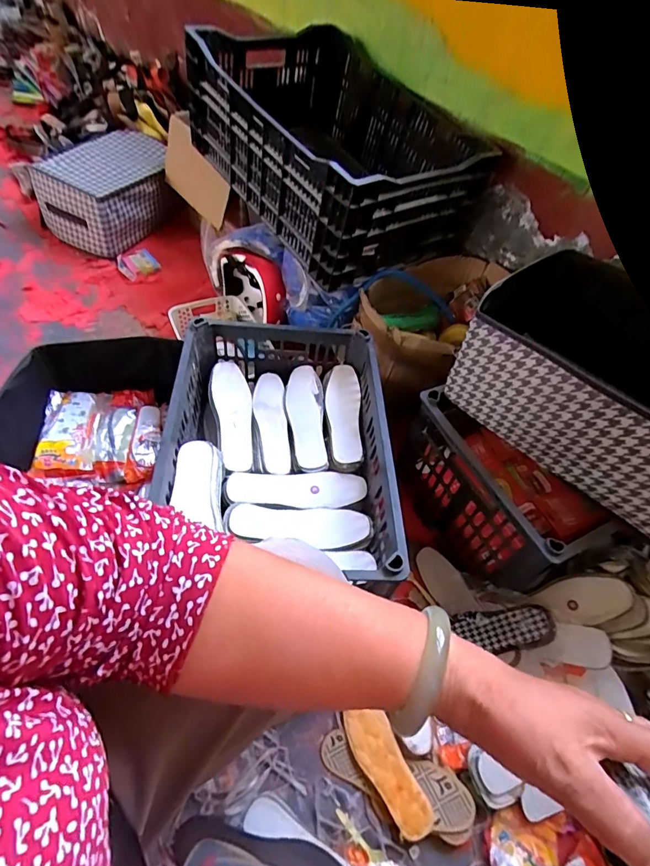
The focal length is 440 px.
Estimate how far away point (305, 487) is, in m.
0.74
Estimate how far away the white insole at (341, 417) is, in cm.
83.6
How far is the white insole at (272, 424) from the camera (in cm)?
83.6
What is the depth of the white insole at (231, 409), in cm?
81.6
